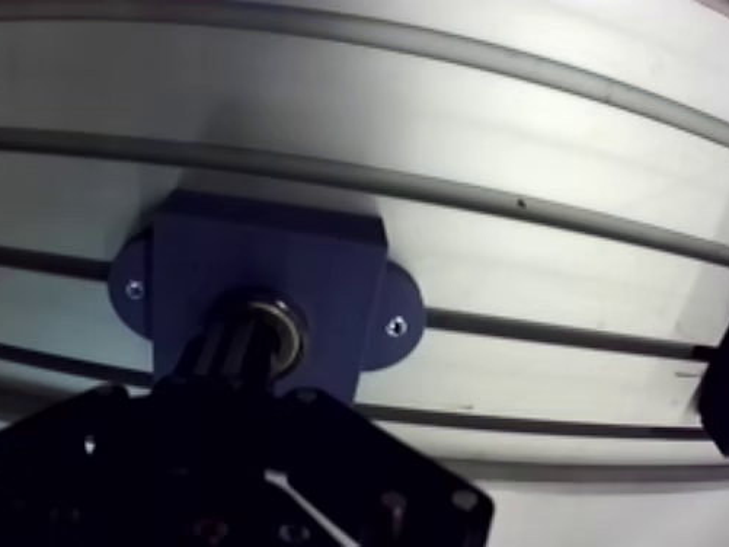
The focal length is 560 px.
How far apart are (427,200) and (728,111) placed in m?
0.13

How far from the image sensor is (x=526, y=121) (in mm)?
182

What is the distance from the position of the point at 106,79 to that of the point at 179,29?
0.03m

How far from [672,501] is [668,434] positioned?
0.05 m

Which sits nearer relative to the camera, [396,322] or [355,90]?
[355,90]

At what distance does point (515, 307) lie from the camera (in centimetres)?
21.4

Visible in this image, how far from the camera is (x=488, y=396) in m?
0.23

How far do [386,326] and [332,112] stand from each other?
7.9 centimetres

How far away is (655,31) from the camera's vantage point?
0.17 m

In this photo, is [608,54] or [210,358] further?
[608,54]

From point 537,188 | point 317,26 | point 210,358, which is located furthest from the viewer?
point 537,188

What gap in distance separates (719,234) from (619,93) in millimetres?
78

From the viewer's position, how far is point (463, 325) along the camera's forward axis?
22.1 centimetres

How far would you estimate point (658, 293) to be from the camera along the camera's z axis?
8.47 inches

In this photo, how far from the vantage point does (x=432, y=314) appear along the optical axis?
0.722 ft

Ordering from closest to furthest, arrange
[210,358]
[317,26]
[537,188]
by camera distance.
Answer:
1. [210,358]
2. [317,26]
3. [537,188]

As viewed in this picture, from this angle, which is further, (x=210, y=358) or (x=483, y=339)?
(x=483, y=339)

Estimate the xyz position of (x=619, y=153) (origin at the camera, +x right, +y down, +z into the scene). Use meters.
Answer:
(0.094, -0.044, 0.187)

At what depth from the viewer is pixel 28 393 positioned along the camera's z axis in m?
0.23

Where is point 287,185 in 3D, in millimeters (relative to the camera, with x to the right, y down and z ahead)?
(-26, -30, 189)

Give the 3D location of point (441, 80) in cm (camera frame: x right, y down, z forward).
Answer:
(2.6, -6.3, 17.5)

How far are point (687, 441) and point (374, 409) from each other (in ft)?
0.58

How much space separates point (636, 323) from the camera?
0.22 metres
